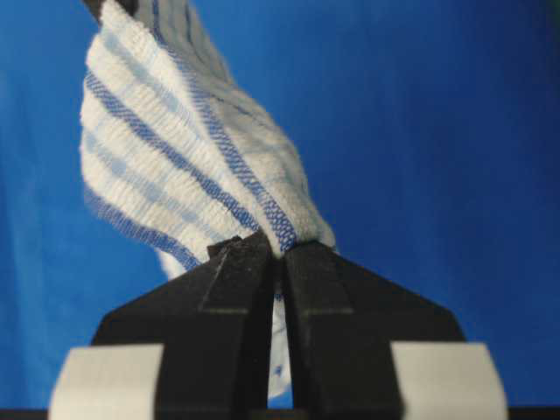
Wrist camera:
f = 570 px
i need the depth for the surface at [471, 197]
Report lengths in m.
0.38

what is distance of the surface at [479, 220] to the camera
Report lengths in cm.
38

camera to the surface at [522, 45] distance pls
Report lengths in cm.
41

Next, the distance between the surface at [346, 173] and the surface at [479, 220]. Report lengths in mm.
95

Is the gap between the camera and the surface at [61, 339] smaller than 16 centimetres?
no

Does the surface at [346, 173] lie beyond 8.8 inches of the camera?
yes

